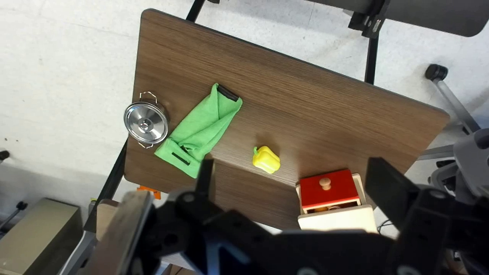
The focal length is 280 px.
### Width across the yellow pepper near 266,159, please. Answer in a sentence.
A grasp on the yellow pepper near 266,159 requires a jaw opening of about 49 mm.

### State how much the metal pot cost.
I can't tell the pot's price from the photo.

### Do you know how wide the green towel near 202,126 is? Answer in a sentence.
Side to side, the width of the green towel near 202,126 is about 90 mm.

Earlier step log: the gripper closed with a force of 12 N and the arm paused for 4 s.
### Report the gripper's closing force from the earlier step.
12 N

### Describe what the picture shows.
A brown table seen from above holds a small lidded metal pot, a green cloth, a small yellow object and a red-topped box with a round knob, with dark gripper parts at the bottom edge.

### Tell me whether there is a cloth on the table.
Yes, there is a cloth lying on the table.

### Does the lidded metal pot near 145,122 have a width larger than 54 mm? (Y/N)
Y

